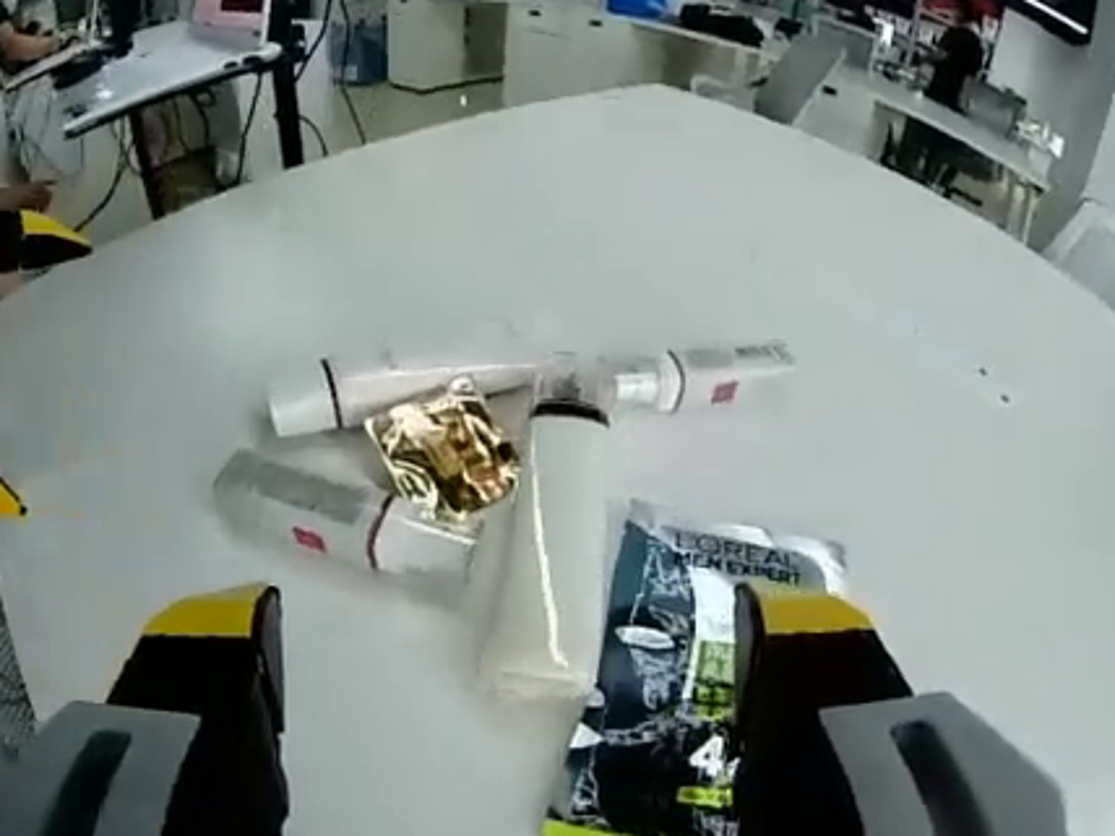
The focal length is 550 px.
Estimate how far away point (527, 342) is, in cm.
31.8
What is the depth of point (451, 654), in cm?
19.4
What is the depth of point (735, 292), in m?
0.408
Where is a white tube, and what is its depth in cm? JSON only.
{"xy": [550, 600], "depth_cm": 17.8}
